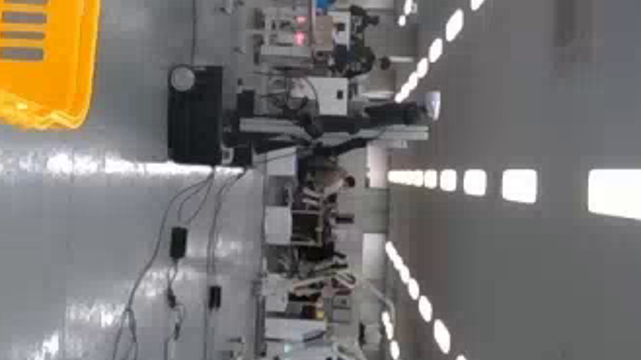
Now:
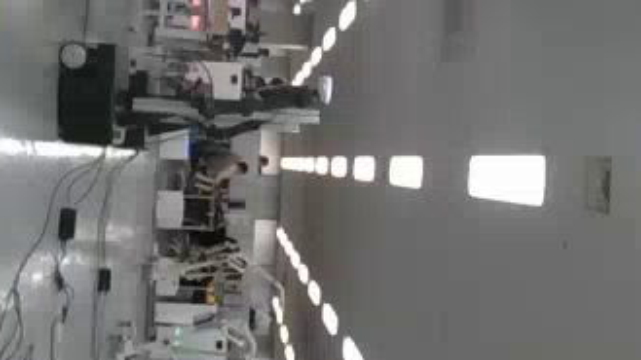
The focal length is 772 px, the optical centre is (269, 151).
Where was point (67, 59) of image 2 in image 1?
[176, 82]
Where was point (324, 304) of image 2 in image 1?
[435, 320]
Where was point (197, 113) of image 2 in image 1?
[304, 132]
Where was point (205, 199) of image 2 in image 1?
[313, 214]
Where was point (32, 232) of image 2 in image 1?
[145, 251]
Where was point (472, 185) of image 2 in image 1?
[591, 201]
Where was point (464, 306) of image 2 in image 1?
[585, 327]
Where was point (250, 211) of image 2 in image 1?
[358, 225]
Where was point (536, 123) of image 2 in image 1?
out of view
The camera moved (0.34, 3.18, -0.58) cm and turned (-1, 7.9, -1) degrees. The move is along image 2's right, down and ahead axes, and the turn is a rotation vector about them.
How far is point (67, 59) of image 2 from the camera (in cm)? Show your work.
In image 1: (176, 82)
Lens distortion: small
With the camera's turn undone = (176, 82) rotated by (1, -7.9, 1) degrees = (67, 64)
Disparity in y = 64 − 59 = 5 px, too small to triangulate
Estimated depth ≈ 440.7 cm
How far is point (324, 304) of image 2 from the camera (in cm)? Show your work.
In image 1: (435, 320)
Lens distortion: small
With the camera's turn undone = (435, 320) rotated by (1, -7.9, 1) degrees = (323, 305)
Disparity in x = 323 − 324 = -1 px, too small to triangulate
Estimated depth ≈ 929.4 cm
